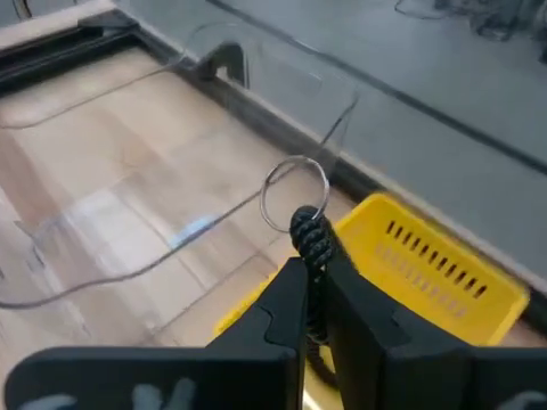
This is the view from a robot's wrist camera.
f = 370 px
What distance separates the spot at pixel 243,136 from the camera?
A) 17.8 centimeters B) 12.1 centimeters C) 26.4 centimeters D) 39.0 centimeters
D)
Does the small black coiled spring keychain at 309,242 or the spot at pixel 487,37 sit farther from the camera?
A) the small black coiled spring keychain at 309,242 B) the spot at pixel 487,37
B)
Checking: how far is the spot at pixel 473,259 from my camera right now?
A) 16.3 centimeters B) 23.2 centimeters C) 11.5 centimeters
B)
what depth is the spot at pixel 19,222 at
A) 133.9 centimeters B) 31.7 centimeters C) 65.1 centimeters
B)
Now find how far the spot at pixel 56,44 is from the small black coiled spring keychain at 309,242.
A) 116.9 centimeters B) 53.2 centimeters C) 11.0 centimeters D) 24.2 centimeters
B)
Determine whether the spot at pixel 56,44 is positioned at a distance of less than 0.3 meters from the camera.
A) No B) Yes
A)
